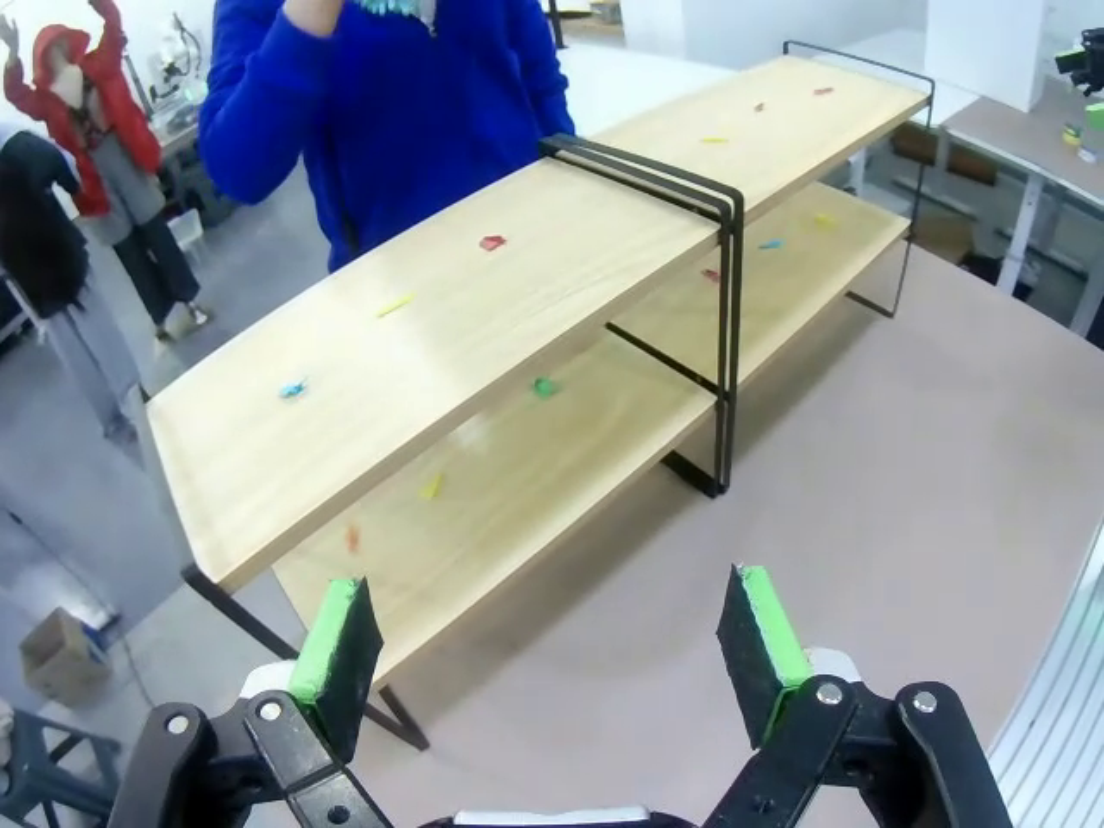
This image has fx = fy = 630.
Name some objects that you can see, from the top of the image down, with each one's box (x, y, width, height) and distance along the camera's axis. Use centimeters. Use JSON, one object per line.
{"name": "cardboard box", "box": [914, 216, 59, 50], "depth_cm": 205.0}
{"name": "cardboard box", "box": [19, 609, 91, 98], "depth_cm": 124.4}

